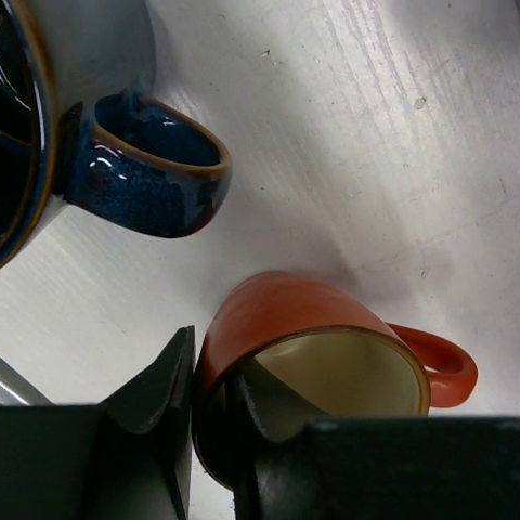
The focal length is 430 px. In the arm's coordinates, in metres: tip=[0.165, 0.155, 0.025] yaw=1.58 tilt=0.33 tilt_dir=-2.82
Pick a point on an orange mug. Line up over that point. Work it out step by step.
Orange mug: at (354, 363)
Going straight down, the gripper lands at: (211, 289)
Offset right in the image ≈ 0.050 m
Offset up in the image ≈ -0.006 m
Image right, in the arm's axes = (cos(yaw), sin(yaw)) = (cos(1.58), sin(1.58)) = (-0.009, 1.000)
Image up, in the arm's axes = (-sin(yaw), cos(yaw)) = (-1.000, -0.009)
Move = offset right · image right + offset up · image up = 0.050 · (-0.009, 1.000) + (-0.006) · (-1.000, -0.009) = (0.006, 0.050) m
Goal = tip + move = (0.165, 0.155) + (0.006, 0.050) = (0.171, 0.205) m
Length of the move = √(0.006² + 0.050²) = 0.050 m
Lined up before the move (within 0.02 m)? 0.050 ≥ 0.02, so no
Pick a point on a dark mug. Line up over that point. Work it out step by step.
Dark mug: at (2, 113)
Going straight down, the gripper lands at: (211, 289)
Offset right in the image ≈ -0.057 m
Offset up in the image ≈ 0.068 m
Image right, in the arm's axes = (cos(yaw), sin(yaw)) = (cos(1.58), sin(1.58)) = (-0.009, 1.000)
Image up, in the arm's axes = (-sin(yaw), cos(yaw)) = (-1.000, -0.009)
Move = offset right · image right + offset up · image up = -0.057 · (-0.009, 1.000) + 0.068 · (-1.000, -0.009) = (-0.067, -0.058) m
Goal = tip + move = (0.165, 0.155) + (-0.067, -0.058) = (0.098, 0.097) m
Length of the move = √((-0.067)² + (-0.058)²) = 0.089 m
Lined up before the move (within 0.02 m)? 0.089 ≥ 0.02, so no
